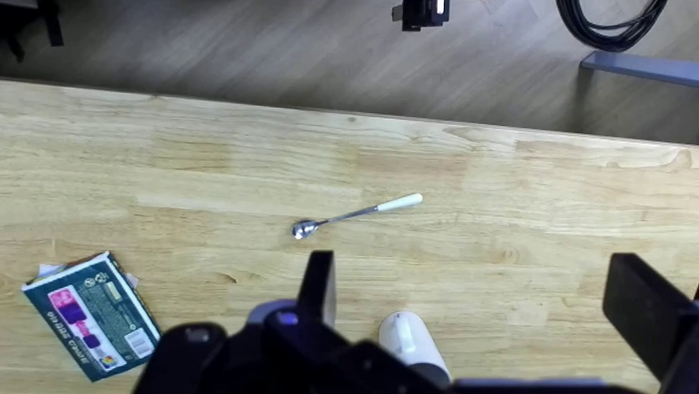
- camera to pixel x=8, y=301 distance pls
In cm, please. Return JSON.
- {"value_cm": 67.9}
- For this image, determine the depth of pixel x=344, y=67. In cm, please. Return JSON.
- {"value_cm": 130.6}
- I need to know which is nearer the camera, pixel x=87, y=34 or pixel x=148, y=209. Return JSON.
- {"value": "pixel x=148, y=209"}
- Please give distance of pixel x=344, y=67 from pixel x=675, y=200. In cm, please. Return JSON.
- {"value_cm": 84.4}
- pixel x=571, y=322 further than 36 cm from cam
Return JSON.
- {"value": true}
